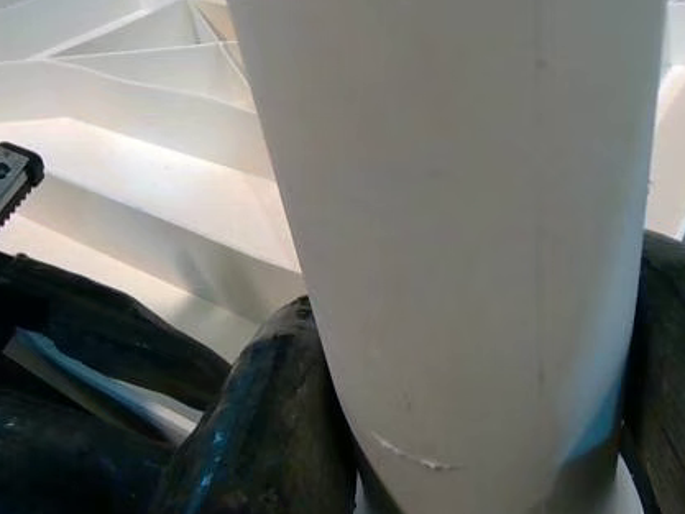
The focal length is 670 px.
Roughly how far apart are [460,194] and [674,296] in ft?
0.094

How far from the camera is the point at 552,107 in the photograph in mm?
50

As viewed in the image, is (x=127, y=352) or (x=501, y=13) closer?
(x=501, y=13)

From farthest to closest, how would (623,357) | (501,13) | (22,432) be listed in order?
(22,432) → (623,357) → (501,13)

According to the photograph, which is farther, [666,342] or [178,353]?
[178,353]

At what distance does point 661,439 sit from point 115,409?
0.163 m

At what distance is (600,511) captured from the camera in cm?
7.7

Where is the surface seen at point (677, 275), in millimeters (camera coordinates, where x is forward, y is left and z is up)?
(68, -35, -2)

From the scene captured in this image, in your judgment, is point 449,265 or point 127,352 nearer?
point 449,265

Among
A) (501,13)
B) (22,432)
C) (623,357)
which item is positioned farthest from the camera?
(22,432)

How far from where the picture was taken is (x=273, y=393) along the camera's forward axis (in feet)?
0.214

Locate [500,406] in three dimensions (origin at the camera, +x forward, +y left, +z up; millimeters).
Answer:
(62, -15, -14)

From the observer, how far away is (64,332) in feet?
0.626

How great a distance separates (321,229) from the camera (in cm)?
5.9

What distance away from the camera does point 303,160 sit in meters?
0.057

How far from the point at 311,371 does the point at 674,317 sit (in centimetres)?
3.7

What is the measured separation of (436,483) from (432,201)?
1.25 inches

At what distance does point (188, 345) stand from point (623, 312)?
0.143 metres

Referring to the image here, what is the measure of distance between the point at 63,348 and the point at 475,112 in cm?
17.2

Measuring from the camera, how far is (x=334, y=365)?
68 millimetres

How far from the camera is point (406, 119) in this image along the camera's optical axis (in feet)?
0.169

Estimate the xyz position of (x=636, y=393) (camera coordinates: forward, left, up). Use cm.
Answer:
(7.1, -3.2, -1.5)

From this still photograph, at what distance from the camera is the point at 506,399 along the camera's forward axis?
6.2 centimetres
